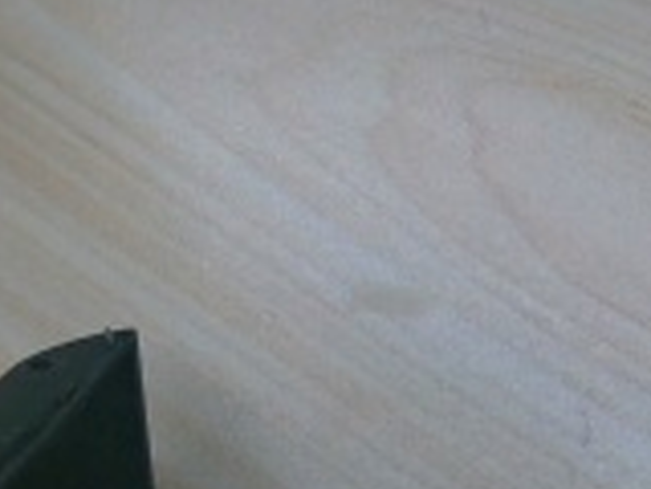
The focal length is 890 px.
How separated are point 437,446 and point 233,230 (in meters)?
0.054

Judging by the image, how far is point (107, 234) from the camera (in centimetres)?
16.4

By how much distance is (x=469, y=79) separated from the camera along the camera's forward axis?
16.8cm

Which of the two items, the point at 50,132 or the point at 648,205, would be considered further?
the point at 50,132

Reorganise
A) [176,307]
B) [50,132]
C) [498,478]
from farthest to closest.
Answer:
[50,132] > [176,307] > [498,478]

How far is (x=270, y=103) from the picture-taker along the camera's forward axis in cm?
17.2

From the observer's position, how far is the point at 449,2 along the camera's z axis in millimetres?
178

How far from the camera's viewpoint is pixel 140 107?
177 millimetres

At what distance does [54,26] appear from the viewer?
193mm

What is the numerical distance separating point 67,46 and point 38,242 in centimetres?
4.5

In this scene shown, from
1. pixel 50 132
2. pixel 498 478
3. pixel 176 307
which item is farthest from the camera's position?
pixel 50 132

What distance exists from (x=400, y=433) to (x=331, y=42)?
8.1cm

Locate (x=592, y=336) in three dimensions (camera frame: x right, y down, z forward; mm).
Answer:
(43, 15, 137)

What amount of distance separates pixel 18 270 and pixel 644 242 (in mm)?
109

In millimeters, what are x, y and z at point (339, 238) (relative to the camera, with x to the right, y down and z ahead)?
(3, -1, 155)

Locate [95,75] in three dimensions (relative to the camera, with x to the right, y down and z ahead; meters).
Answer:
(-0.044, -0.033, 0.184)

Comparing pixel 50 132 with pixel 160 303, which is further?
pixel 50 132

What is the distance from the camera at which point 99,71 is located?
18.4cm

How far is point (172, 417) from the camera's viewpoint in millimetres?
144

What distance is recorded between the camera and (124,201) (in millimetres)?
167

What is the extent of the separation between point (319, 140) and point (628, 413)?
0.074 m

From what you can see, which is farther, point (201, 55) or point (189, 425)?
point (201, 55)
